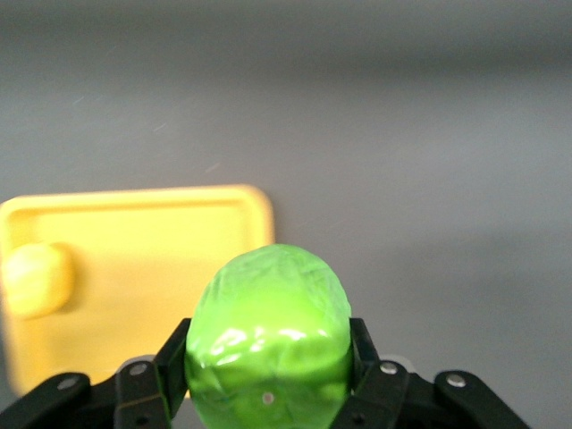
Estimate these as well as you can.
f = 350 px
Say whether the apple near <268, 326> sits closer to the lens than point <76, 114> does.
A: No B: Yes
B
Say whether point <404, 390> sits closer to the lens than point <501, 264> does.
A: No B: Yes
B
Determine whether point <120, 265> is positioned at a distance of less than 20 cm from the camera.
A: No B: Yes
A
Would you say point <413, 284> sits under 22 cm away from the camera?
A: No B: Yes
A
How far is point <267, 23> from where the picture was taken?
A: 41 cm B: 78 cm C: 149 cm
A
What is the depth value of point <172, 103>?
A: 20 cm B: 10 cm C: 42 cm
C
